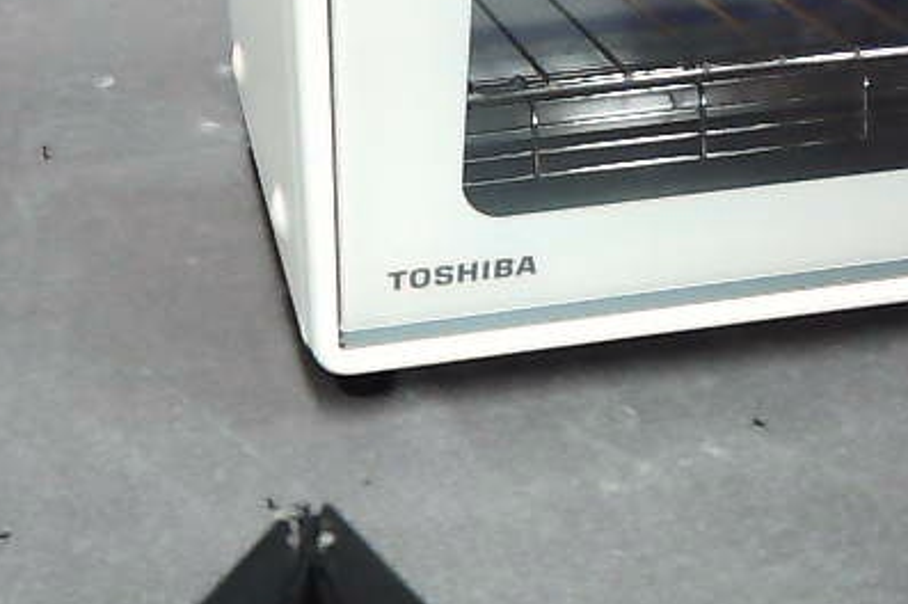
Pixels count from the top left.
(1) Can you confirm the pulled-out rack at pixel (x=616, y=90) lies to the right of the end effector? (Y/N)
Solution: Y
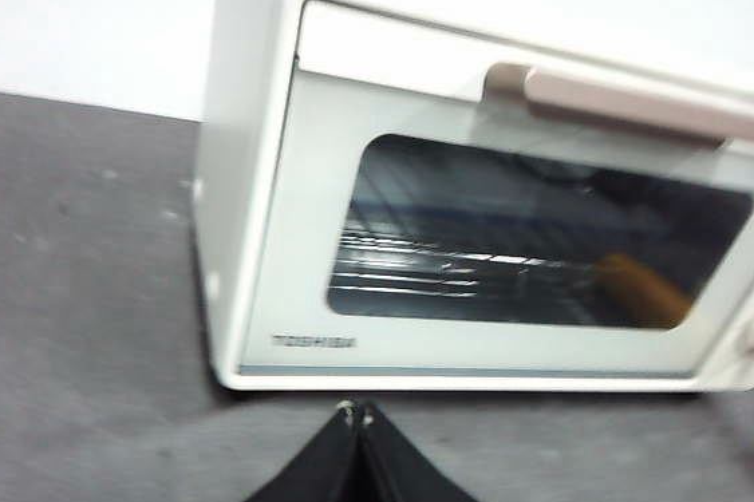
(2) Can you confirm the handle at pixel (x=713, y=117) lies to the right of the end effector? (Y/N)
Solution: Y
